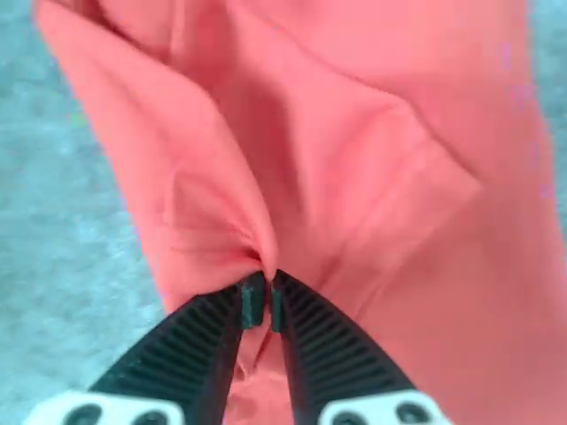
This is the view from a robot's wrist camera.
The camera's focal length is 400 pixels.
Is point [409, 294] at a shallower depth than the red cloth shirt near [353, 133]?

nope

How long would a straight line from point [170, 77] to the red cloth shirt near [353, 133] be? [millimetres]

Estimated: 55mm.

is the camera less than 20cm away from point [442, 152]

yep

